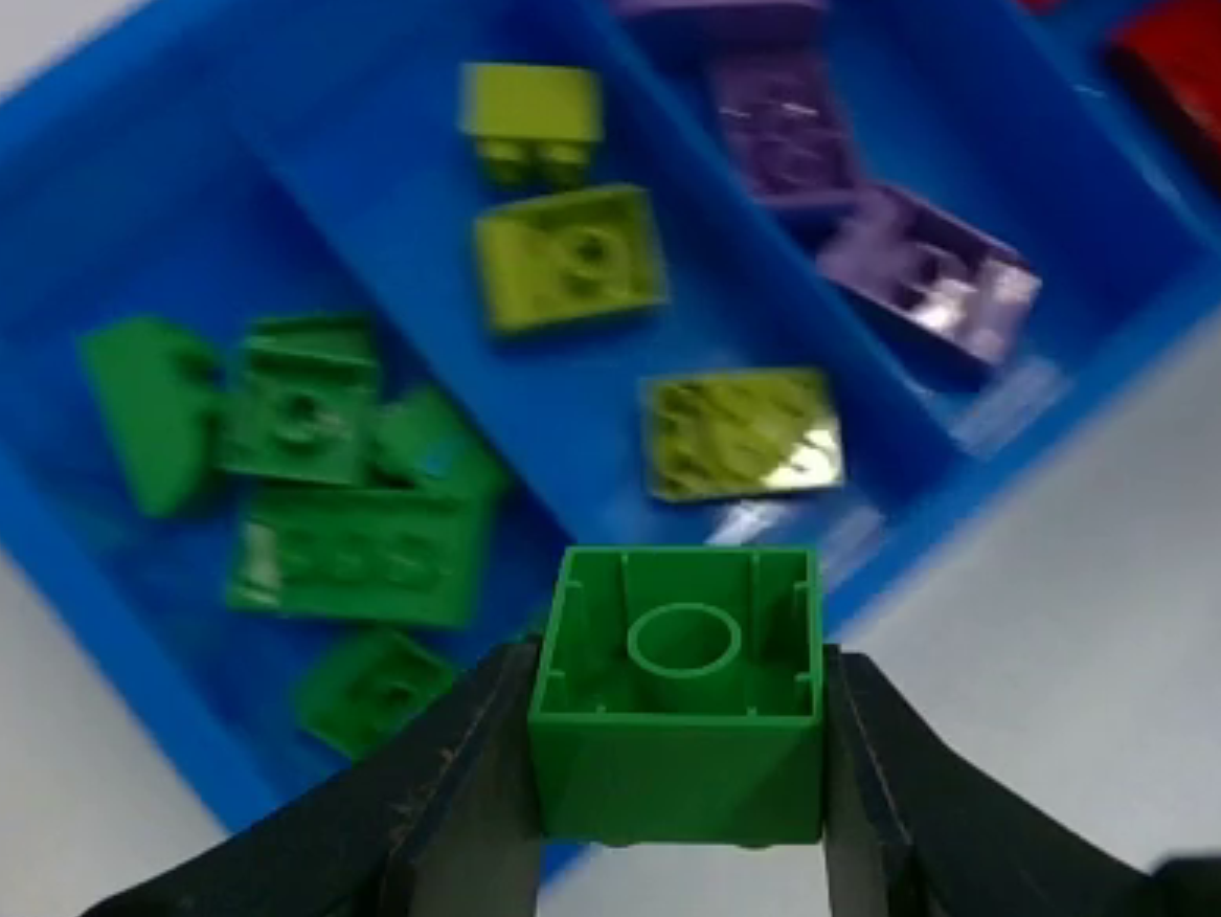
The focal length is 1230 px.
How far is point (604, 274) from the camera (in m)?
0.321
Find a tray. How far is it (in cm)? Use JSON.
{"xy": [42, 566], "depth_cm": 24.6}
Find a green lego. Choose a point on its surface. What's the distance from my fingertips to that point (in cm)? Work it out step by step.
Where the fingertips would meet: pixel (684, 673), depth ≈ 14.9 cm
Green lego: pixel (676, 692), depth ≈ 13.8 cm
Ahead = object depth - fingertip depth = 13.8 - 14.9 = -1.1 cm
Right of the fingertips ≈ 0.0 cm
Down from the fingertips ≈ 0.1 cm
Distance = √(ahead² + right² + down²) = √((-1.1)² + 0.0² + 0.1²) = 1.1 cm
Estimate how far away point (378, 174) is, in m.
0.337
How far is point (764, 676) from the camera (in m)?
0.149
